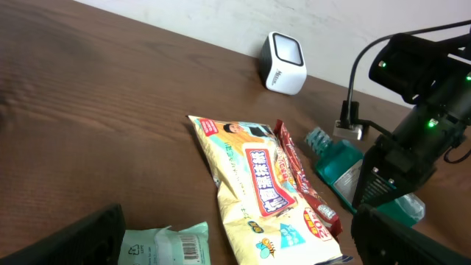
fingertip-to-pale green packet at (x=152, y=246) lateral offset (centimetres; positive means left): 6.7
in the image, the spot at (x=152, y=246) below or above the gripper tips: below
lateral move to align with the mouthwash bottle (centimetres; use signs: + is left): -15.0
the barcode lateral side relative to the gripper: left
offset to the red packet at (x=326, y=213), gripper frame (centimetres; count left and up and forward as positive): (-10.5, -13.6, 13.8)
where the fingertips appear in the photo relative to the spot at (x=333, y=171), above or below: below
